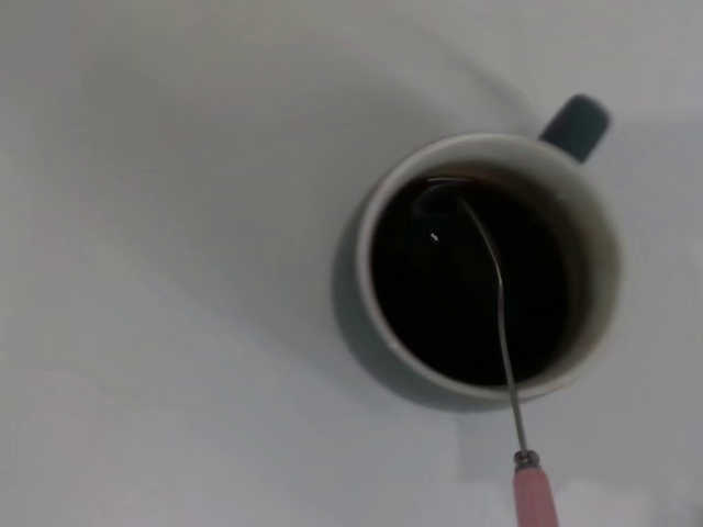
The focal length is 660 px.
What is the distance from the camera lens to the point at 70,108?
0.278 meters

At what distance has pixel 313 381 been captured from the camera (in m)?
0.266

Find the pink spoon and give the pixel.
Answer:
[534, 497]

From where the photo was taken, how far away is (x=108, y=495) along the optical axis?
25.4cm

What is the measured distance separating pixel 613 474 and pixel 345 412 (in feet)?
0.359

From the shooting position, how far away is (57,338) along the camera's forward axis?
10.35 inches

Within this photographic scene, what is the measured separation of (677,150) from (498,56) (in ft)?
0.288

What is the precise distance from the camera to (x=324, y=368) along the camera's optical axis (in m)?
0.267

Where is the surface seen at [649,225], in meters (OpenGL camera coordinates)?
(0.123, 0.017, -0.285)

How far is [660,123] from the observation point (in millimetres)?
293

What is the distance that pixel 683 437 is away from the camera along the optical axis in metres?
0.271

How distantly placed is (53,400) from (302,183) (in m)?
0.129

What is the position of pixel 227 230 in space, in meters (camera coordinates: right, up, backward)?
(-0.054, 0.014, -0.274)

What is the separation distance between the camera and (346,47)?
0.952ft

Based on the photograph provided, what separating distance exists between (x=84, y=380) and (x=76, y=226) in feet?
0.202
